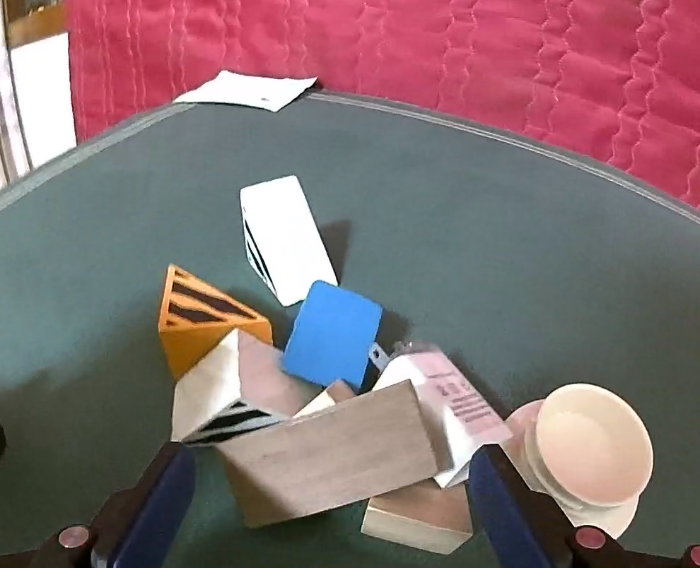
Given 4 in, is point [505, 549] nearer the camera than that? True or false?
True.

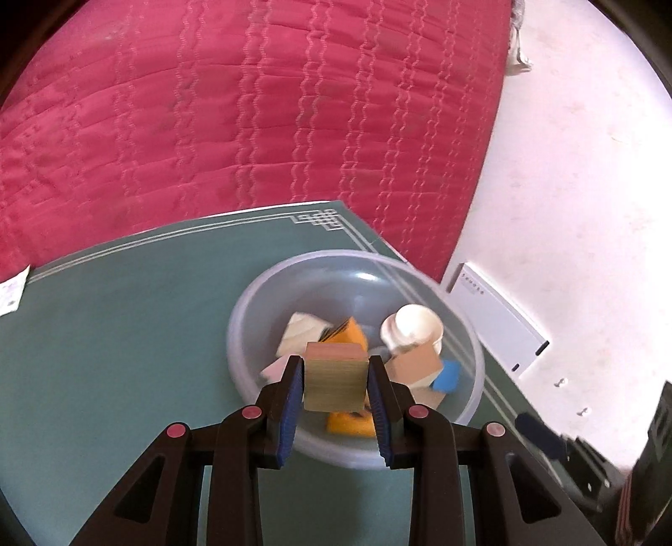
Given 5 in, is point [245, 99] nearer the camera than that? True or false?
False.

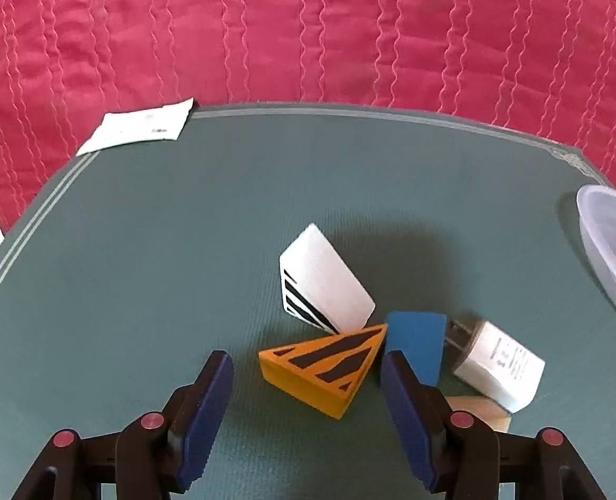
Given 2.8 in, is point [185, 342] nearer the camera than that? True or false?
False.

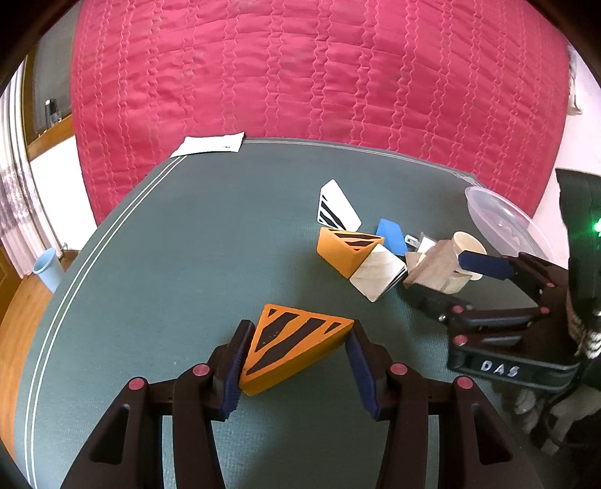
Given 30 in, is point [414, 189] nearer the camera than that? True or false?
True.

